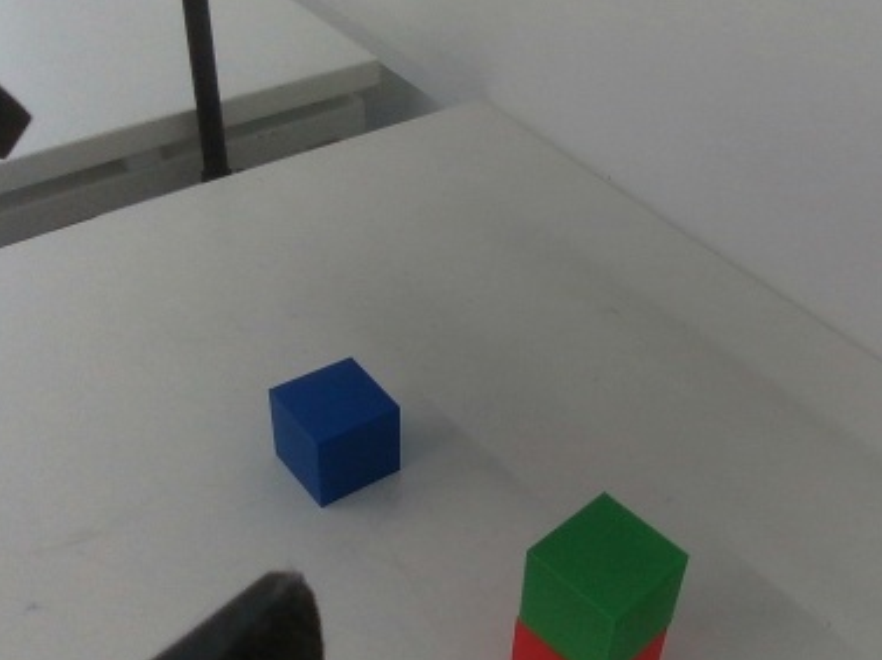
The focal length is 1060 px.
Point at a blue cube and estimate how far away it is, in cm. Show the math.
Pixel: (335, 417)
Opposite edges: (279, 456), (395, 400)
Span in pixels = √((395 − 279)² + (456 − 400)²) = 129 px
True span ≈ 7.5 cm
Distance from the camera = focal length × true span / span in pixels = 1060 × 7.5 / 129 = 61.6 cm
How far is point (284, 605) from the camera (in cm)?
10.4
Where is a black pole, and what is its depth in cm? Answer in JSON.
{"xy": [200, 38], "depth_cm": 77.8}
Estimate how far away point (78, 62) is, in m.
0.866
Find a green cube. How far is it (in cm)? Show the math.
Pixel: (604, 569)
Opposite edges: (548, 642), (651, 527)
Span in pixels = √((651 − 548)² + (642 − 527)²) = 154 px
True span ≈ 6.8 cm
Distance from the camera = focal length × true span / span in pixels = 1060 × 6.8 / 154 = 46.8 cm
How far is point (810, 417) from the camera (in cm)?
68.5
